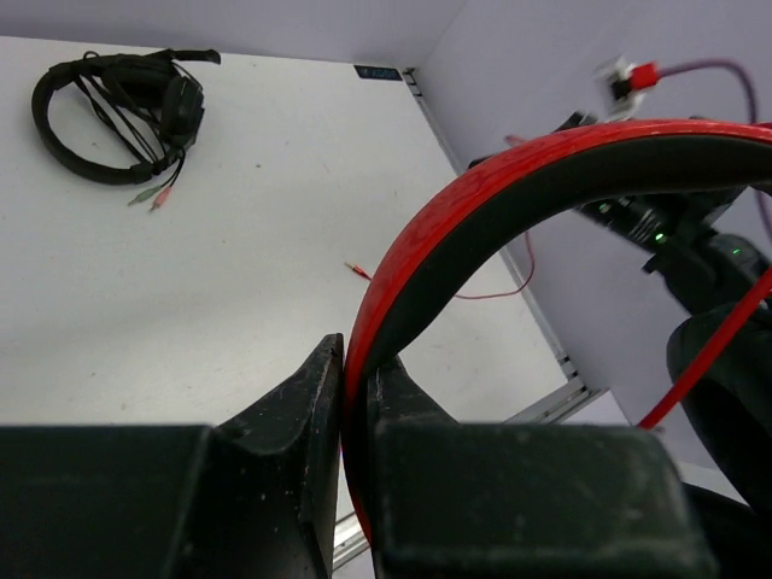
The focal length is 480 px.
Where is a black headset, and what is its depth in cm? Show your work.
Pixel: (115, 101)
Edge pixels: (126, 54), (126, 183)
Size in the image = 183 - 54 = 129 px
True size ≈ 16.3 cm
Depth = focal length × true size / size in the image = 480 × 16.3 / 129 = 60.7 cm
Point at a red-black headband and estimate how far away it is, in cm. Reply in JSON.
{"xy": [507, 194], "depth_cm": 10.0}
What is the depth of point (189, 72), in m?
0.701
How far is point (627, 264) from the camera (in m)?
0.765
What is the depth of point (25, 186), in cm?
52.4
